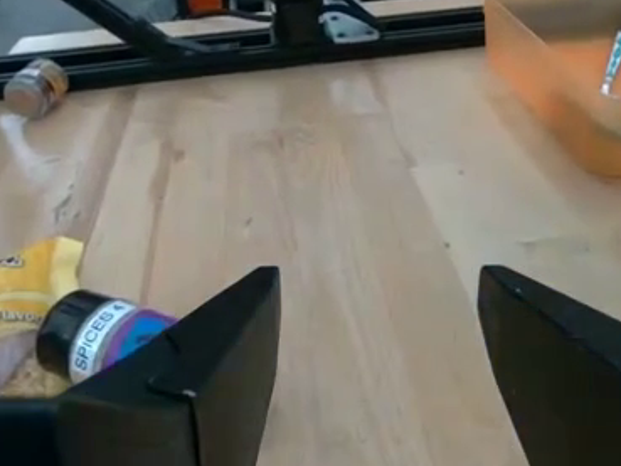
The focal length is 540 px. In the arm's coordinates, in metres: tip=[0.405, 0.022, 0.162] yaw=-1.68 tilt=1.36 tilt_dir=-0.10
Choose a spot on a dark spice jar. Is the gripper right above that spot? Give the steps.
Dark spice jar: pixel (105, 340)
Going straight down, the gripper lands: below the picture
Gap right in the picture ≈ -0.120 m
Gap up in the picture ≈ 0.086 m
Picture right, in the arm's axes = (cos(yaw), sin(yaw)) = (cos(-1.68), sin(-1.68)) = (-0.109, -0.994)
Picture up, in the arm's axes = (-sin(yaw), cos(yaw)) = (0.994, -0.109)
Move = gap right · picture right + gap up · picture up = -0.120 · (-0.109, -0.994) + 0.086 · (0.994, -0.109) = (0.099, 0.110) m
Target = tip + move = (0.405, 0.022) + (0.099, 0.110) = (0.504, 0.132) m
Length of the move = √(0.099² + 0.110²) = 0.148 m
Lined up (within 0.02 m)? 0.148 ≥ 0.02, so no
